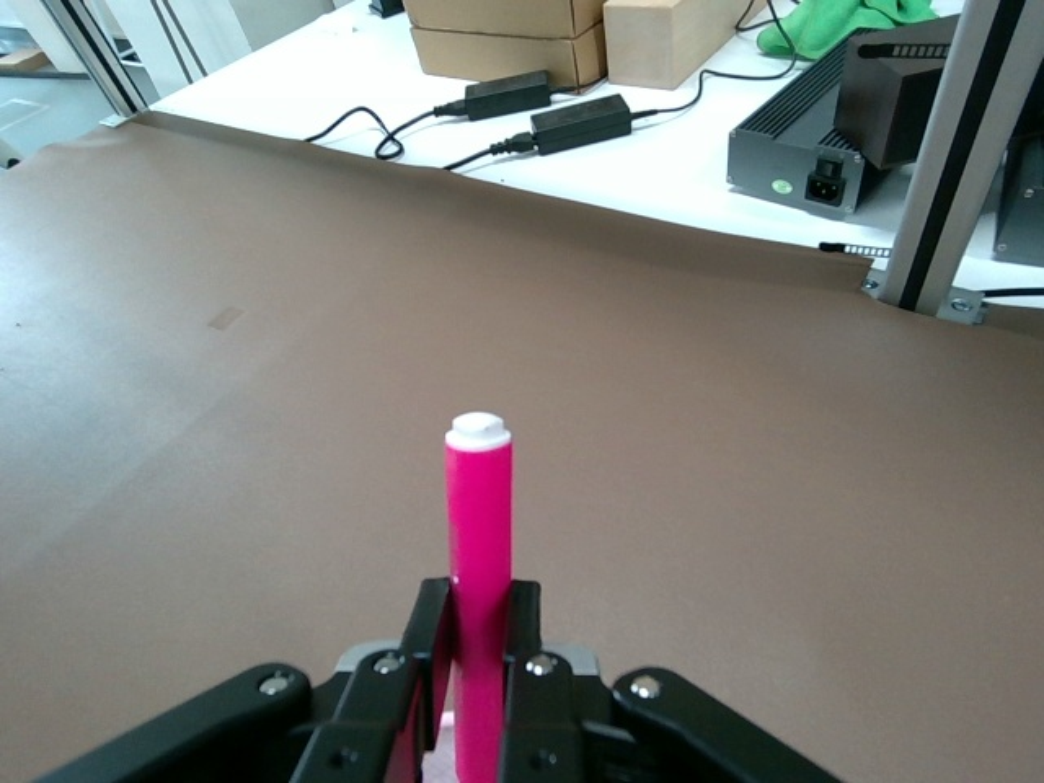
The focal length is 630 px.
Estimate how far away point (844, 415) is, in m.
0.395
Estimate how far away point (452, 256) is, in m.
0.596
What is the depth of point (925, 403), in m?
0.389
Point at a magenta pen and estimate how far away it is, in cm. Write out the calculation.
Location: (477, 441)
Edge pixels: (454, 597), (508, 597)
Size in pixels = 508 - 454 = 54 px
Real size ≈ 1.2 cm
Distance = focal length * real size / size in pixels = 630 * 1.2 / 54 = 14.0 cm
